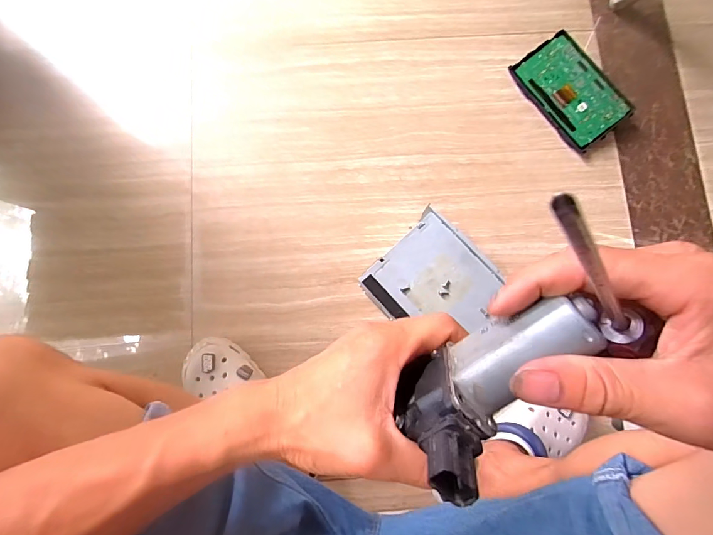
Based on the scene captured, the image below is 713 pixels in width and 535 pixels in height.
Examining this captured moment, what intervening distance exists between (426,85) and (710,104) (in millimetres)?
480

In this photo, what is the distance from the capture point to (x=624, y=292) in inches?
6.02

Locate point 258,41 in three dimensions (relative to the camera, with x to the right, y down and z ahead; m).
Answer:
(-0.190, -0.437, 0.721)

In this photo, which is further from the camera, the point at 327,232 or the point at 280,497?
the point at 327,232

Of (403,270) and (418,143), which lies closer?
(403,270)

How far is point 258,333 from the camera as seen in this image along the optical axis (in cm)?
63.1

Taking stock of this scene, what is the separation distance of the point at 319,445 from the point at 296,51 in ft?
2.42

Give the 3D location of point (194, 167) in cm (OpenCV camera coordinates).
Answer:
(-28.9, -17.9, 66.7)

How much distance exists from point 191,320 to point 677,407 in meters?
0.64

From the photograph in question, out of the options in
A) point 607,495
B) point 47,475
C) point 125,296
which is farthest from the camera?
point 125,296

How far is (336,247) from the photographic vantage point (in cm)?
65.2

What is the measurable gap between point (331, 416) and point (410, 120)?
2.010ft

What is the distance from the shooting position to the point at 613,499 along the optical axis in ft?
0.97

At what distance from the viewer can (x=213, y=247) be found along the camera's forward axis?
649mm

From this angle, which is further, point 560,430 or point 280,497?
point 560,430

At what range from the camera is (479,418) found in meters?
0.17

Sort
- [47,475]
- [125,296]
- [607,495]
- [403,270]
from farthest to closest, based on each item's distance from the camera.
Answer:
[125,296] → [403,270] → [607,495] → [47,475]

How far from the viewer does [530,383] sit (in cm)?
15.4

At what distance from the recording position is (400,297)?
53.1 cm

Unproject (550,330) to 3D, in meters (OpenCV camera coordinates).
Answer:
(0.083, 0.027, 0.161)

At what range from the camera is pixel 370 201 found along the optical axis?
665mm

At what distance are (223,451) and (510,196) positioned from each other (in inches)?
23.95

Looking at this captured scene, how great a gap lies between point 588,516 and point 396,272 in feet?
1.09
